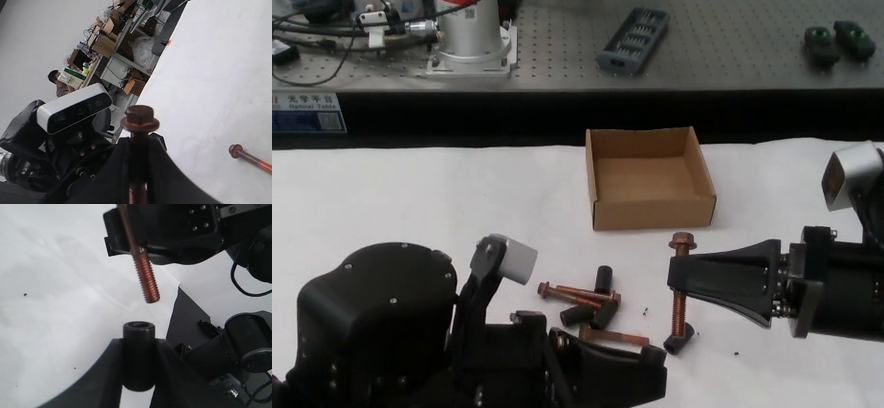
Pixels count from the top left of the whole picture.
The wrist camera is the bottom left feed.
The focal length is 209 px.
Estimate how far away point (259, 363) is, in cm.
34.3
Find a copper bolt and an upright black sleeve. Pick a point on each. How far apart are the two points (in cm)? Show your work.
Copper bolt: at (143, 274), depth: about 13.7 cm
Upright black sleeve: at (138, 347), depth: about 10.4 cm
Offset across the image: about 4.0 cm
Depth offset = 13.7 - 10.4 = 3.3 cm
Straight-line distance = sqrt(offset across the image^2 + depth offset^2) = sqrt(4.0^2 + 3.3^2) = 5.2 cm
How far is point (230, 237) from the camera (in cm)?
15.1
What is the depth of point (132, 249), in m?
0.139
